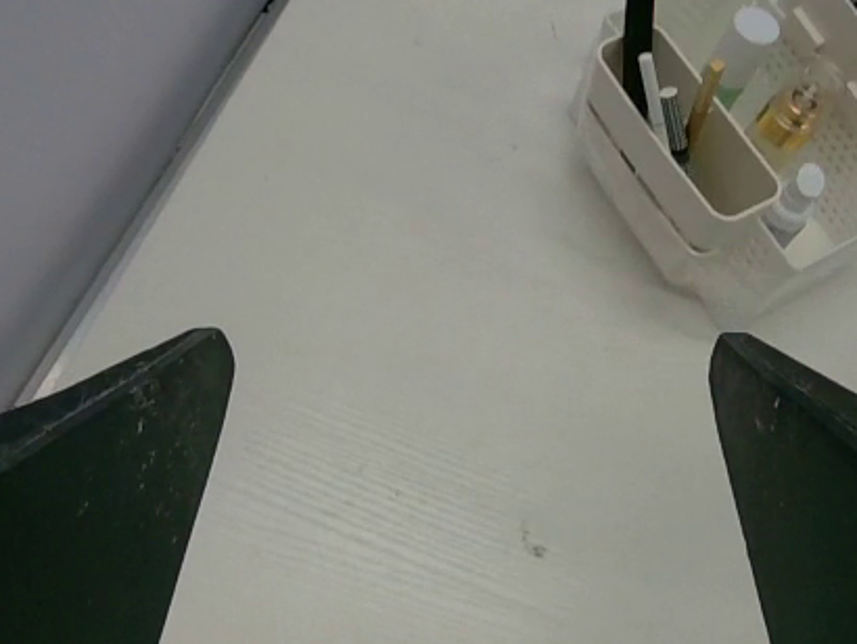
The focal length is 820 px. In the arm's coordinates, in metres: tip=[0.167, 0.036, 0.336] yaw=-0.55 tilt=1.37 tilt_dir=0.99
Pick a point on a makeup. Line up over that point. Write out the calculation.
Makeup: at (755, 30)
Spot straight below the gripper: (393, 568)
Gap right in the picture ≈ 0.195 m
Gap up in the picture ≈ 0.299 m
Picture right, in the arm's axes = (cos(yaw), sin(yaw)) = (cos(-0.55), sin(-0.55)) = (0.853, -0.523)
Picture up, in the arm's axes = (-sin(yaw), cos(yaw)) = (0.523, 0.853)
Move = gap right * picture right + gap up * picture up = 0.195 * (0.853, -0.523) + 0.299 * (0.523, 0.853) = (0.323, 0.153) m
Goal = tip + move = (0.167, 0.036) + (0.323, 0.153) = (0.490, 0.189) m
Length of the move = sqrt(0.323^2 + 0.153^2) = 0.357 m
Lined up already (within 0.02 m)? 0.357 >= 0.02, so no
